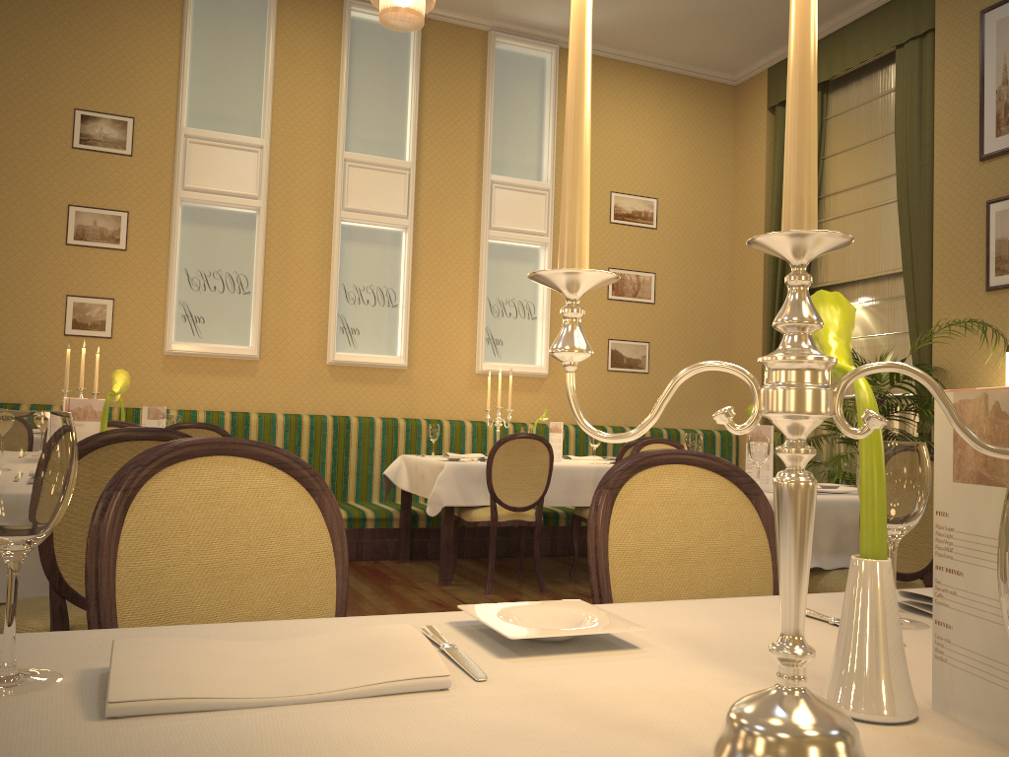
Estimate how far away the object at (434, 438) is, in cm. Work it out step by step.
Opposite edges: (434, 422), (431, 455)
Physical span: about 23.3 cm
Span in the image = sqrt((434 - 431)^2 + (455 - 422)^2) = 33 px
Focal length: about 870 px
Depth = focal length * physical span / span in the image = 870 * 23.3 / 33 = 614.3 cm
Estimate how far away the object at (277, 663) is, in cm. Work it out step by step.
Opposite edges: (109, 678), (443, 661)
Physical span: about 29.3 cm
Span in the image = sqrt((443 - 109)^2 + (678 - 661)^2) = 334 px
Depth = focal length * physical span / span in the image = 870 * 29.3 / 334 = 76.3 cm
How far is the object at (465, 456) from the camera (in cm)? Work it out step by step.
Opposite edges: (443, 456), (487, 457)
Physical span: about 30.7 cm
Span in the image = sqrt((487 - 443)^2 + (457 - 456)^2) = 44 px
Depth = focal length * physical span / span in the image = 870 * 30.7 / 44 = 607.0 cm
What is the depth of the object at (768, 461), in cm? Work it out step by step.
Opposite edges: (763, 425), (762, 490)
Physical span: about 28.2 cm
Span in the image = sqrt((763 - 762)^2 + (490 - 425)^2) = 65 px
Depth = focal length * physical span / span in the image = 870 * 28.2 / 65 = 377.4 cm
